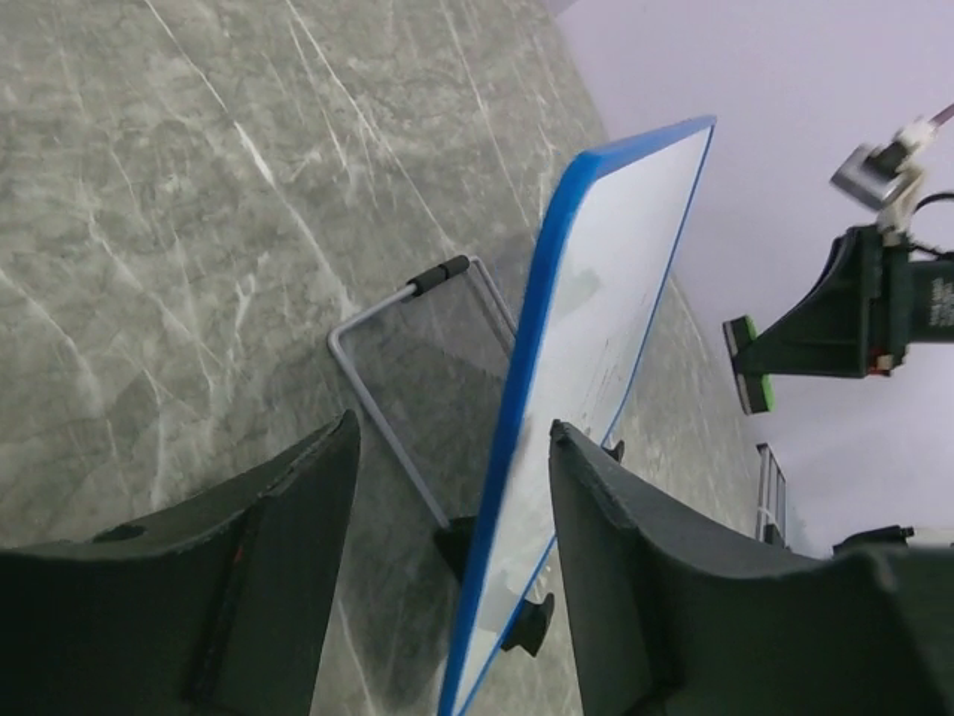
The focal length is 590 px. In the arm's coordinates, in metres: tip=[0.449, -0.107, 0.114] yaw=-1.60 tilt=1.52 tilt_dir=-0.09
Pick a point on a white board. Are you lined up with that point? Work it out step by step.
White board: at (620, 187)
Going straight down, the gripper lands at: (451, 431)
Gap right in the image ≈ 0.004 m
Gap up in the image ≈ 0.054 m
Image right, in the arm's axes = (cos(yaw), sin(yaw)) = (cos(-1.60), sin(-1.60)) = (-0.029, -1.000)
Image up, in the arm's axes = (-sin(yaw), cos(yaw)) = (1.000, -0.029)
Move = gap right × image right + gap up × image up = 0.004 × (-0.029, -1.000) + 0.054 × (1.000, -0.029) = (0.054, -0.006) m
Target = tip + move = (0.449, -0.107) + (0.054, -0.006) = (0.503, -0.113) m
Length of the move = √(0.054² + (-0.006)²) = 0.054 m
Lined up (within 0.02 m)? 0.054 ≥ 0.02, so no
